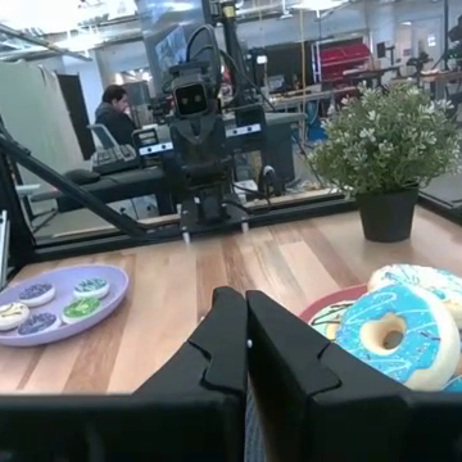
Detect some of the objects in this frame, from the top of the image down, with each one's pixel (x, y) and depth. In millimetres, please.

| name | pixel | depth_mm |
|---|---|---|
| potted plant | [383, 146] | 522 |
| white frosted donut | [95, 288] | 575 |
| blue frosted donut | [36, 290] | 598 |
| purple frosted cookie | [34, 295] | 585 |
| green frosted cookie | [78, 308] | 517 |
| purple frosted cookie | [35, 324] | 499 |
| blue frosted donut | [403, 333] | 280 |

